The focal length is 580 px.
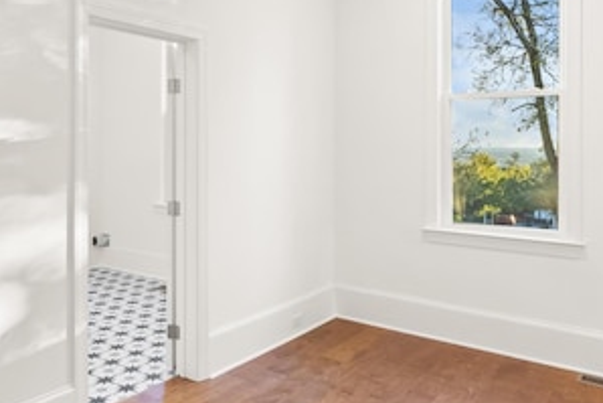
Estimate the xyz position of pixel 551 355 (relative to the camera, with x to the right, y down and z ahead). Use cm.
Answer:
(161, 98, 405)

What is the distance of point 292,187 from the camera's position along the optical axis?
173 inches

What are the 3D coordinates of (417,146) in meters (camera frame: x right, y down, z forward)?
(0.86, -0.43, 4.45)

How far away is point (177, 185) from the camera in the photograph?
358 cm

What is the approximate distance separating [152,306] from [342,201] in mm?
1871

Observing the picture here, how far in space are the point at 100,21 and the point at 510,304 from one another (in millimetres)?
3225

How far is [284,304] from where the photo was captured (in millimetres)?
4352

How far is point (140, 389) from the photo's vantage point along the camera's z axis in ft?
11.4

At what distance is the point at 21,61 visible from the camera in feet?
8.06

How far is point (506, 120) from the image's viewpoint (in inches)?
167

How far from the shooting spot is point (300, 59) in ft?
14.4

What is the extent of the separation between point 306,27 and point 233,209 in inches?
62.4

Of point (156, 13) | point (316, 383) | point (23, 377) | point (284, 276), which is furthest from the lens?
point (284, 276)

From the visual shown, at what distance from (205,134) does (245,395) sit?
5.07 ft

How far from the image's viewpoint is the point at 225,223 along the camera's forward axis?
378cm

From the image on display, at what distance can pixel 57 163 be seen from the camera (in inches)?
105

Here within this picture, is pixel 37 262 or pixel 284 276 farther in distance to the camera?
pixel 284 276

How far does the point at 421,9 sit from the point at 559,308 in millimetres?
2280

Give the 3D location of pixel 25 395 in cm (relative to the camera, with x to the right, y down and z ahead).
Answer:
(-125, 87, 263)

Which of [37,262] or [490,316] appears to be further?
[490,316]

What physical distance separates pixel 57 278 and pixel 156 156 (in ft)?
10.9

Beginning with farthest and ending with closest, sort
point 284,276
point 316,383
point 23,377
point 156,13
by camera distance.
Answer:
point 284,276
point 316,383
point 156,13
point 23,377
